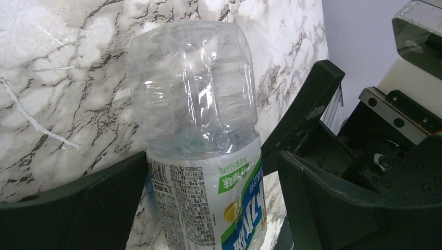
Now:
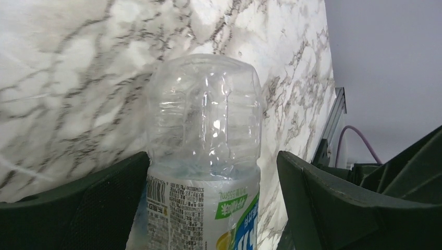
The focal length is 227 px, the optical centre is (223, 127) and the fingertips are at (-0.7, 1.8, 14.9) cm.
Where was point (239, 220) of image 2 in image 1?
[243, 188]
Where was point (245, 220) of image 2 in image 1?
[249, 186]
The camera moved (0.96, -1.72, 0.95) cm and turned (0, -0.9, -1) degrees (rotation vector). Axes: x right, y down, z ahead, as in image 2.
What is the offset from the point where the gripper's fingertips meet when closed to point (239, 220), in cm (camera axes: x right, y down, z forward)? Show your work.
Same point in image 1: (243, 188)
Lens distortion: small
Without the rotation = (243, 188) rotated by (0, 0.9, 1) degrees = (246, 188)
Shift in y = 188 − 220 = -32 px
Pixels from centre = 188 − 127 = 61 px
Depth = (focal length × move down − pixels from centre × move ahead) ÷ shift = (227 × (-1.72) − 61 × 0.95) ÷ (-32) = (-390.44 − 57.95) ÷ (-32) = -448.39 ÷ (-32) = 14.0 cm
Right of the camera = (x − centre x) × depth ÷ focal length = (239 − 223) × 14.0 ÷ 227 = 1.0 cm
Down from the camera = (y − centre y) × depth ÷ focal length = (220 − 127) × 14.0 ÷ 227 = 5.7 cm
Offset = (right, down, depth) − fingertips = (1.0, 5.7, 14.0) − (-0.7, 1.8, 14.9) = (1.7, 3.9, -0.9) cm
If I closed now, would that point be between the fingertips? maybe
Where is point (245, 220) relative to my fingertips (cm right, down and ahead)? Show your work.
Same point in image 1: (249, 186)
Lens distortion: small
Without the rotation = (249, 186) rotated by (0, 0.9, 1) degrees = (252, 187)
Shift in y = 187 − 220 = -33 px
Pixels from centre = 187 − 127 = 60 px
Depth = (focal length × move down − pixels from centre × move ahead) ÷ shift = (227 × (-1.72) − 60 × 0.95) ÷ (-33) = (-390.44 − 57) ÷ (-33) = -447.44 ÷ (-33) = 13.6 cm
Right of the camera = (x − centre x) × depth ÷ focal length = (245 − 223) × 13.6 ÷ 227 = 1.3 cm
Down from the camera = (y − centre y) × depth ÷ focal length = (220 − 127) × 13.6 ÷ 227 = 5.6 cm
Offset = (right, down, depth) − fingertips = (1.3, 5.6, 13.6) − (-0.7, 1.8, 14.9) = (2.0, 3.8, -1.3) cm
If I closed now, would that point be between the fingertips? maybe
